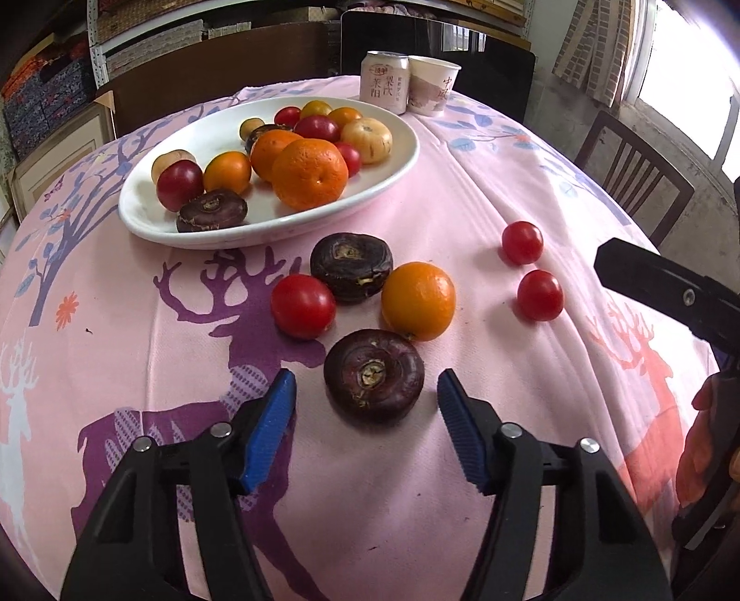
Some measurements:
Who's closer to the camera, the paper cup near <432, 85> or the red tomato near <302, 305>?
red tomato

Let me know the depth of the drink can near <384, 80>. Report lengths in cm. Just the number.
27.1

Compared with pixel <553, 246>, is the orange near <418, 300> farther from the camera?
no

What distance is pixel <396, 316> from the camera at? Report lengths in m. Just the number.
0.126

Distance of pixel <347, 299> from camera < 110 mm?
no

